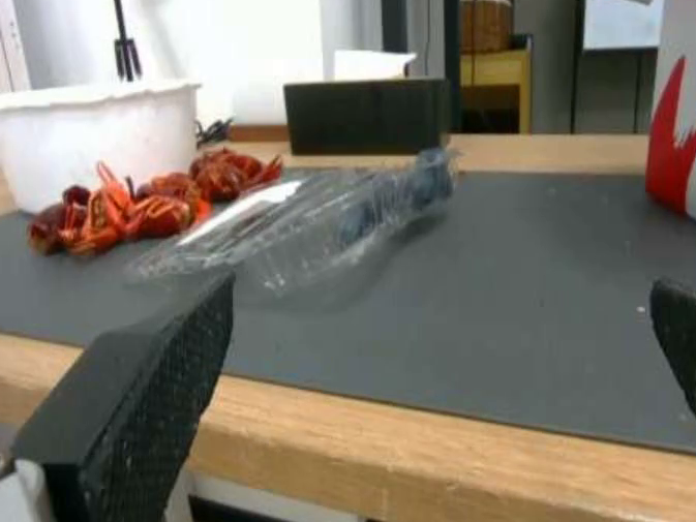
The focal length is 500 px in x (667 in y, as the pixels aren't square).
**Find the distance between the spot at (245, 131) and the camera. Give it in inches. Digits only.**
36.6

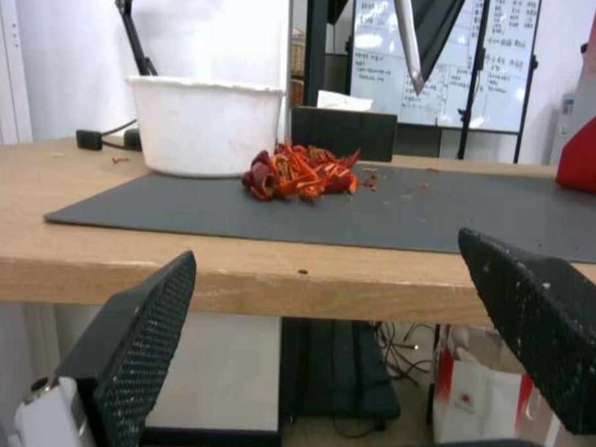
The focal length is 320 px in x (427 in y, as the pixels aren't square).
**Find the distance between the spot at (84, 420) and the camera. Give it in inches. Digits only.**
2.5

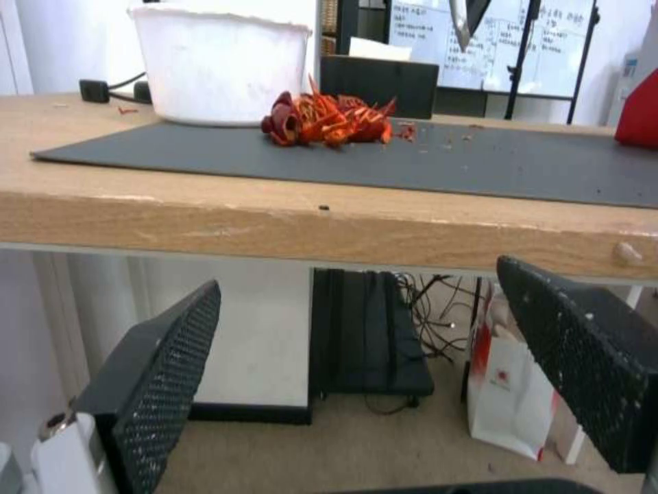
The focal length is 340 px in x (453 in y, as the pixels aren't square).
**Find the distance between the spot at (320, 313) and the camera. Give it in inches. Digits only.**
50.6

